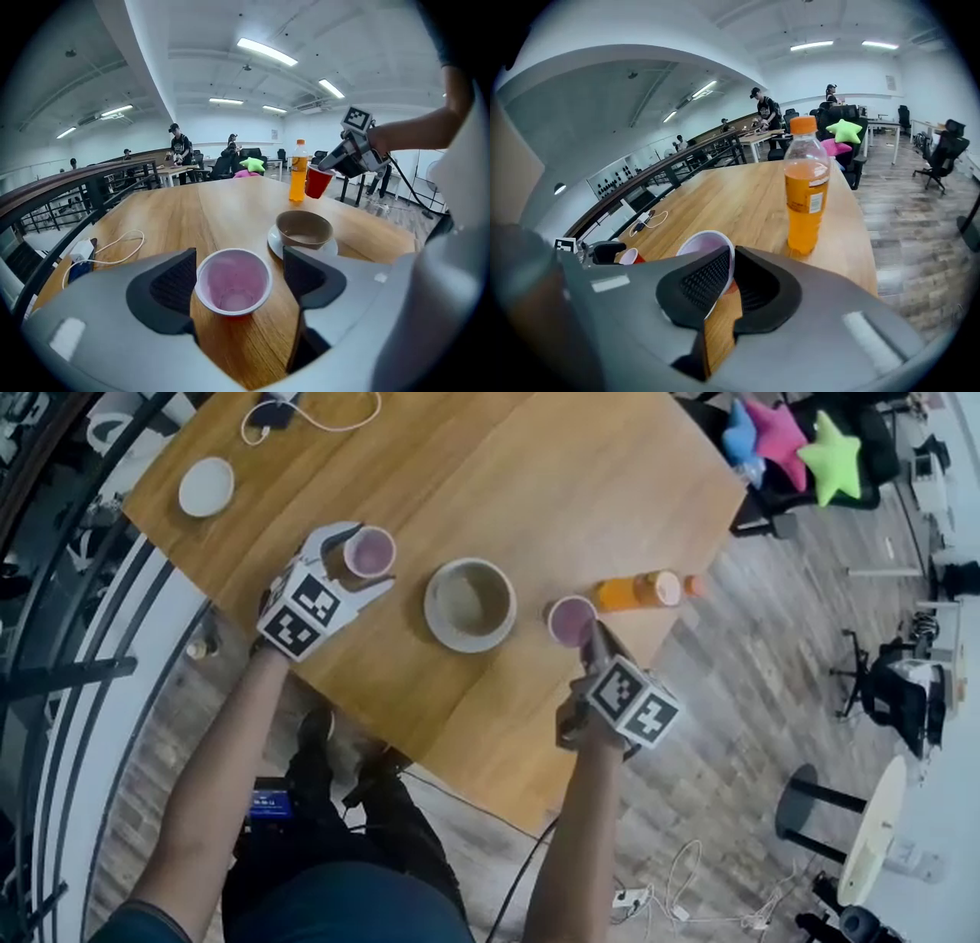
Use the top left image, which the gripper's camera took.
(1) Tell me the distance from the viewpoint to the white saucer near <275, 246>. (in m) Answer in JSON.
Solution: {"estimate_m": 0.22}
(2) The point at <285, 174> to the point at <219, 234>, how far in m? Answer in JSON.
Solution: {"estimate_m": 5.55}
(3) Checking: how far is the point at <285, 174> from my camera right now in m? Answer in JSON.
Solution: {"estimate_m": 5.30}
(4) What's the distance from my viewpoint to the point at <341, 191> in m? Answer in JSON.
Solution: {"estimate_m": 2.90}
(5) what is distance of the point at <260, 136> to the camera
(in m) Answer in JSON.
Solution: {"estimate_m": 6.16}
